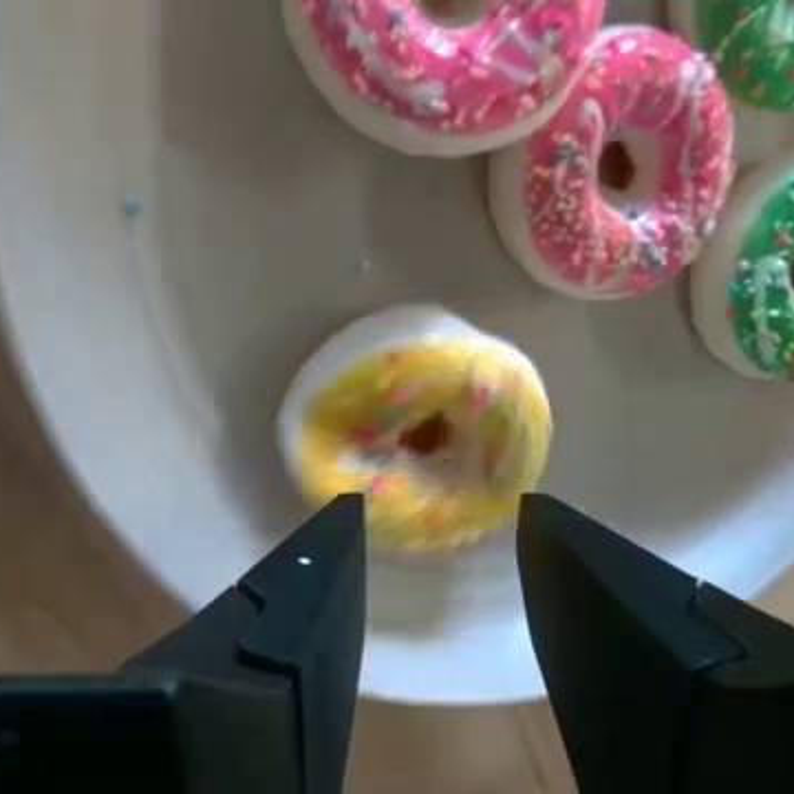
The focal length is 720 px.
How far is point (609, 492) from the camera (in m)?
0.17
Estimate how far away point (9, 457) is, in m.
0.12
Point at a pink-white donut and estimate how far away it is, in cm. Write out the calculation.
Position in the image: (440, 84)
Edges: (312, 78), (572, 78)
Apparent span = 572 - 312 = 260 px
True span ≈ 3.9 cm
Depth = focal length · true span / apparent span = 720 · 3.9 / 260 = 10.8 cm
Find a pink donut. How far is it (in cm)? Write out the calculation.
Position in the image: (609, 186)
Edges: (533, 276), (714, 70)
Apparent span = √((714 - 533)² + (276 - 70)²) = 274 px
True span ≈ 4.7 cm
Depth = focal length · true span / apparent span = 720 · 4.7 / 274 = 12.4 cm
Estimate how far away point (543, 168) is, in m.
0.12
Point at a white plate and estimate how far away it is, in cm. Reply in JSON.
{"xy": [204, 223], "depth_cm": 11.5}
